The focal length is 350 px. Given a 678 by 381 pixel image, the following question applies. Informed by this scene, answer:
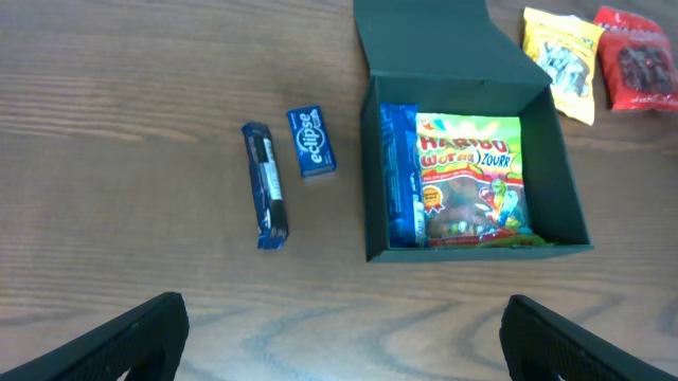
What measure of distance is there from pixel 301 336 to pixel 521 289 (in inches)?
9.56

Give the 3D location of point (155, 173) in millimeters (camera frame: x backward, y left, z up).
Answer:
(-373, 203, 19)

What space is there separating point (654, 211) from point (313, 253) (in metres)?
0.427

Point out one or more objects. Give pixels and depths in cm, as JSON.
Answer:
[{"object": "blue packet", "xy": [399, 175], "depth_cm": 35.5}, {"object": "dark blue bar", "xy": [266, 185], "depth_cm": 35.1}, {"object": "small blue Eclipse pack", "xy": [311, 141], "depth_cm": 38.0}]

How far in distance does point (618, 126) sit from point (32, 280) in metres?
0.707

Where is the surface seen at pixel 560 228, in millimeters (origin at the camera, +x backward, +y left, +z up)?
(-355, -228, -39)

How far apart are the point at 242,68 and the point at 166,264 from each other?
0.247 metres

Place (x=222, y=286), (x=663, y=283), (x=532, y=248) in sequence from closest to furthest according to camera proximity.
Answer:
(x=532, y=248), (x=222, y=286), (x=663, y=283)

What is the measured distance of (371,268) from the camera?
14.37 inches

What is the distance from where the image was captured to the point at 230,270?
34.9cm

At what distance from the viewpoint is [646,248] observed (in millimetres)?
407

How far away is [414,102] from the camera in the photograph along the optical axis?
0.394 metres

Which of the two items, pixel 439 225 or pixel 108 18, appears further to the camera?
pixel 108 18

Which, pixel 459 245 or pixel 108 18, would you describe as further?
pixel 108 18

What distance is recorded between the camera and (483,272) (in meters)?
0.377

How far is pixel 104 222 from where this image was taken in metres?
0.350

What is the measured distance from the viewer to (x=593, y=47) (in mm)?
481

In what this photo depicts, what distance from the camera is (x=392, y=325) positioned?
13.75 inches
